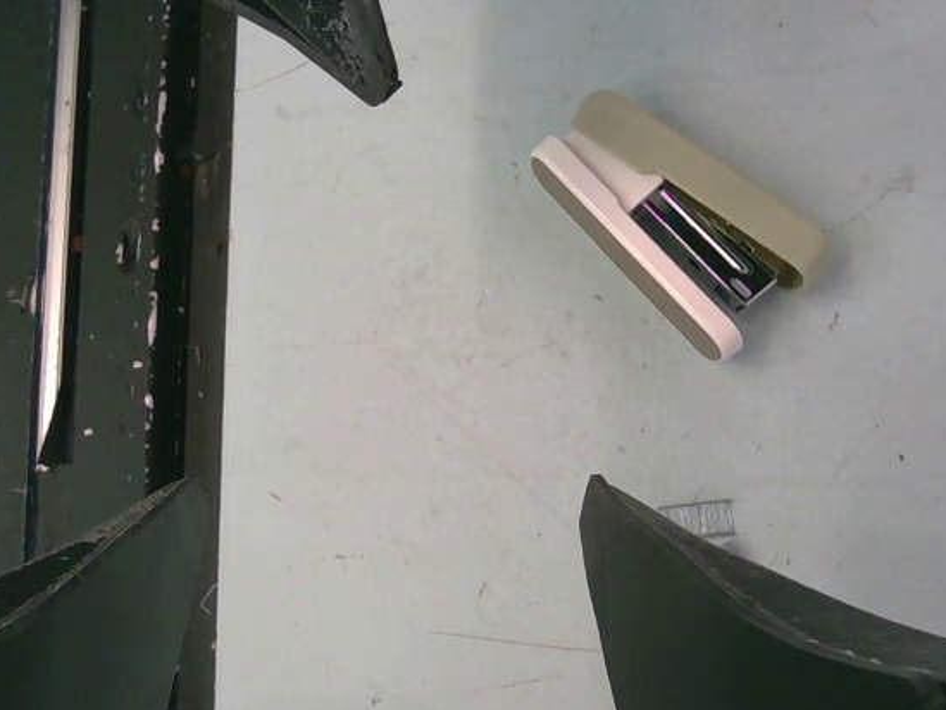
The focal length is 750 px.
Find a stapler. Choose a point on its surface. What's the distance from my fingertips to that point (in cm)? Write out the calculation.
Where the fingertips would meet: pixel (389, 498), depth ≈ 14.9 cm
Stapler: pixel (709, 242), depth ≈ 26.1 cm
Ahead = object depth - fingertip depth = 26.1 - 14.9 = 11.2 cm
Right of the fingertips ≈ 11.1 cm
Down from the fingertips ≈ -7.7 cm
Straight-line distance = sqrt(ahead^2 + right^2 + down^2) = sqrt(11.2^2 + 11.1^2 + (-7.7)^2) = 17.5 cm
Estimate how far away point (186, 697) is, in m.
0.33
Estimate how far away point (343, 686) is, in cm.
30.3
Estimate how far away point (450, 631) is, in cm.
29.4
